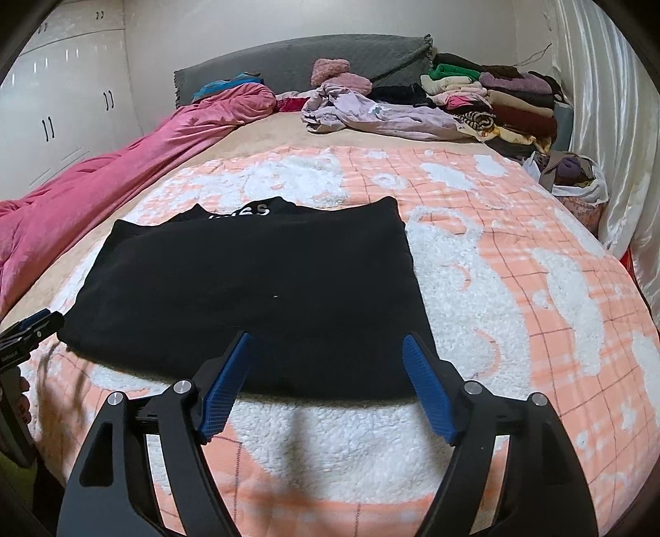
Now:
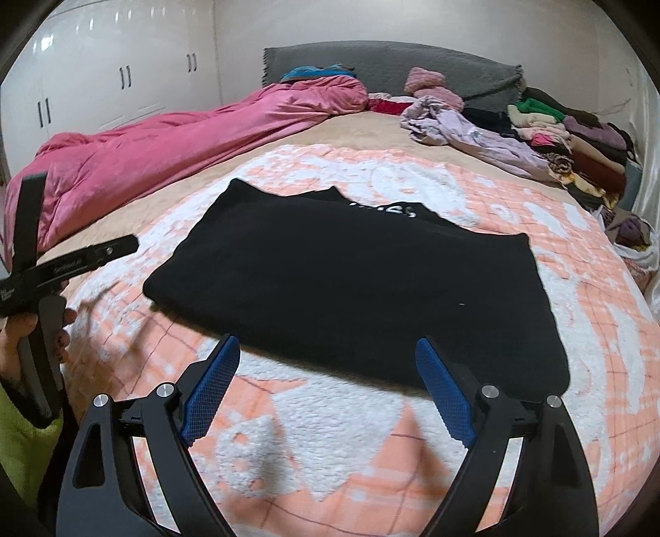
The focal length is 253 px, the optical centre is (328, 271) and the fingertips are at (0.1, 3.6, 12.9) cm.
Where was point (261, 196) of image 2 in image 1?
[138, 230]
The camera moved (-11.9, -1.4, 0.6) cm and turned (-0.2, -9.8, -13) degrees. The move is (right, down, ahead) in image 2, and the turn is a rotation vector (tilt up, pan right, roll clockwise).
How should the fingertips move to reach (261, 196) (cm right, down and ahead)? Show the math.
Same point in image 1: (138, 230)
Lens distortion: too large to triangulate
Estimated depth ≈ 33.0 cm
Right of the camera ≈ -9.3 cm
Down from the camera ≈ -10.4 cm
From the fingertips = (right, down, depth) - fingertips = (-9.3, -10.4, 33.0) - (0.1, 3.6, 12.9) = (-9.4, -14.0, 20.1) cm
Would closing now pinch that exact spot? no
